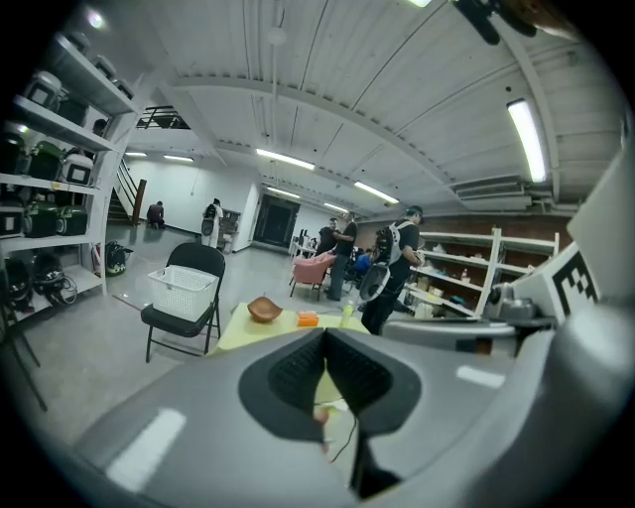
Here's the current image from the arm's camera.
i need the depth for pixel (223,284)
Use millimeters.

2106 millimeters, roughly.

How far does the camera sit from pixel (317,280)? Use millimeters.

2617 millimeters, roughly.

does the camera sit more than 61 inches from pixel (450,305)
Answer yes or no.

Yes

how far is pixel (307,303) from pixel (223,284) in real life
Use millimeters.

My estimate is 1382 millimeters.

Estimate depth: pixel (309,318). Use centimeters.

Depth: 96.2 centimeters.

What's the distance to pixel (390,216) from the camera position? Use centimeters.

It's roughly 492.3 centimeters from the lens.

